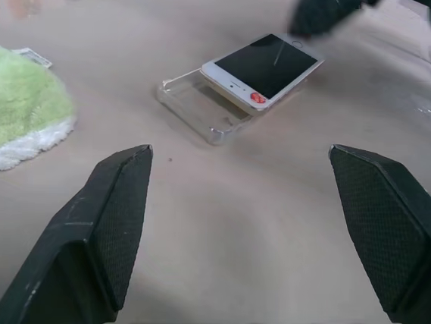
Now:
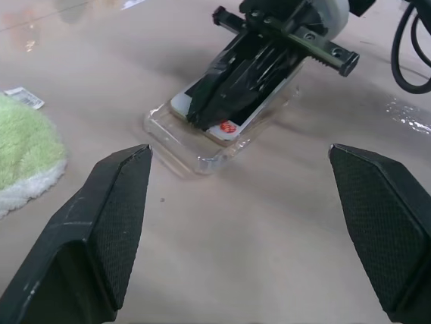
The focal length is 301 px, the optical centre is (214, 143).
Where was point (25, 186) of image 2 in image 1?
[36, 138]
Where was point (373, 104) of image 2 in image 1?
[374, 86]
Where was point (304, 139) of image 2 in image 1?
[311, 114]
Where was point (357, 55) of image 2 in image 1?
moved
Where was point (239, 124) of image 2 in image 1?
moved
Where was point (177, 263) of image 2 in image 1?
[193, 219]
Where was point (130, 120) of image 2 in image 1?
[140, 86]
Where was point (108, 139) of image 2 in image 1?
[118, 102]
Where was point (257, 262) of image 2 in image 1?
[271, 221]
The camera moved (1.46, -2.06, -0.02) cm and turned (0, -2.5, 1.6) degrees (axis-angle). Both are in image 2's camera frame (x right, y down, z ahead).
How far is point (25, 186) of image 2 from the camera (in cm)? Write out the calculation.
In image 1: (36, 138)
Lens distortion: small
Corrected for the turn = (36, 138) rotated by (0, 2.5, -1.6) degrees = (53, 143)
Parallax in y = 143 - 186 = -43 px
Pixels from centre = 143 - 143 = 0 px
Depth = (focal length * move down - pixels from centre * move ahead) / parallax = (301 * (-2.06) - 0 * (-0.02)) / (-43) = (-620.06 - 0) / (-43) = -620.06 / (-43) = 14.4 cm
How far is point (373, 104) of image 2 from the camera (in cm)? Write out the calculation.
In image 1: (374, 86)
Lens distortion: small
Corrected for the turn = (374, 86) rotated by (0, 2.5, -1.6) degrees = (390, 80)
Parallax in y = 80 - 104 = -24 px
Pixels from centre = 80 - 143 = -63 px
Depth = (focal length * move down - pixels from centre * move ahead) / parallax = (301 * (-2.06) - (-63) * (-0.02)) / (-24) = (-620.06 - 1.26) / (-24) = -621.32 / (-24) = 25.9 cm
